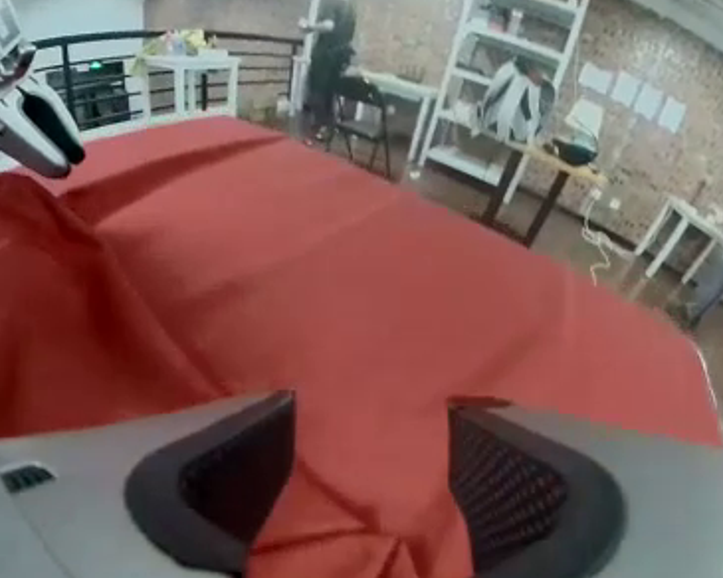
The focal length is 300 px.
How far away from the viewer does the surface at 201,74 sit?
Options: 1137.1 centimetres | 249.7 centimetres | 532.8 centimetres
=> 249.7 centimetres
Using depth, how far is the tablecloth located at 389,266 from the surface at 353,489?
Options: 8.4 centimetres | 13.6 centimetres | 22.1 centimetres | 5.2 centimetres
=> 22.1 centimetres
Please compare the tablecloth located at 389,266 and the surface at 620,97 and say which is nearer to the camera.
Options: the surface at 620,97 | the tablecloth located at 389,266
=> the tablecloth located at 389,266
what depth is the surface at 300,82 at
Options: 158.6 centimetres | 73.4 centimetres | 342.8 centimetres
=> 342.8 centimetres
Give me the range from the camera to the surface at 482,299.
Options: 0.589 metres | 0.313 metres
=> 0.313 metres
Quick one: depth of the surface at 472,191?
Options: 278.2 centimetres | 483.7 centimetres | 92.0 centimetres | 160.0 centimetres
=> 278.2 centimetres
